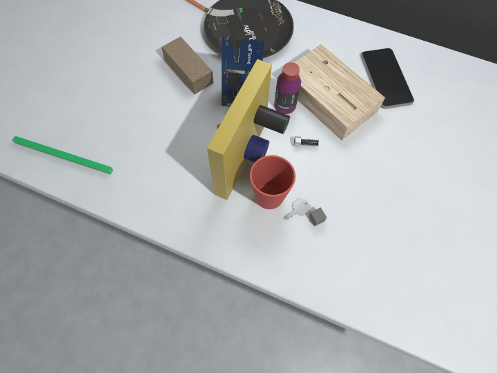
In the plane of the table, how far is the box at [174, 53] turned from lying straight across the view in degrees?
52 degrees.

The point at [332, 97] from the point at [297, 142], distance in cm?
10.8 cm.

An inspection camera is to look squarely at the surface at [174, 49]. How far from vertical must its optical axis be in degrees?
0 degrees.

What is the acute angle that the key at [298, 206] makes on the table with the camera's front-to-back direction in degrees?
53 degrees.

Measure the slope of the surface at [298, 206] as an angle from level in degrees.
0 degrees.

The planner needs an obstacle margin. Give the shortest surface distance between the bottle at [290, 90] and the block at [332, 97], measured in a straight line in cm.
0.5 cm.

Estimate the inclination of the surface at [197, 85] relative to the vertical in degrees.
0 degrees.

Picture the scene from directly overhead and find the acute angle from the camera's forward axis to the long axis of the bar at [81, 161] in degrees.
73 degrees.

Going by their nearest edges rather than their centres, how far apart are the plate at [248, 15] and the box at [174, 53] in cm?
4.7 cm.

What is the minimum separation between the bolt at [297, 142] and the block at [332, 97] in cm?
3.9 cm.

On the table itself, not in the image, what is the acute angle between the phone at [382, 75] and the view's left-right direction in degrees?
79 degrees.

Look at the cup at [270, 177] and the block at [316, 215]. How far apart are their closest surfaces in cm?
4.9 cm.

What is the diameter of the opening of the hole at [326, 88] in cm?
1.3 cm.

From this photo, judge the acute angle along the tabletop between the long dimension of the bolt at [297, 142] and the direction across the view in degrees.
5 degrees.

